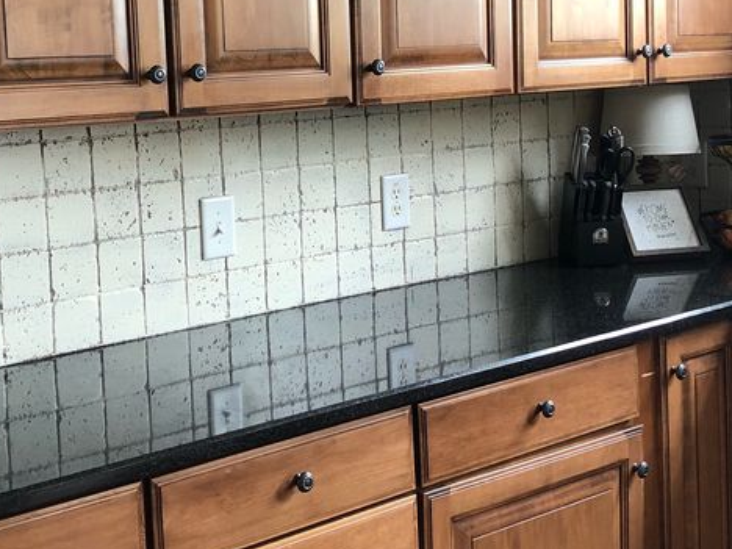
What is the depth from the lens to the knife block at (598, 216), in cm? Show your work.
Edges: (591, 176), (591, 267)
Physical size across the view ≈ 21.4 cm
Size in pixels = 267 − 176 = 91 px
Focal length ≈ 1240 px
Depth = focal length × physical size / size in pixels = 1240 × 21.4 / 91 = 291.6 cm
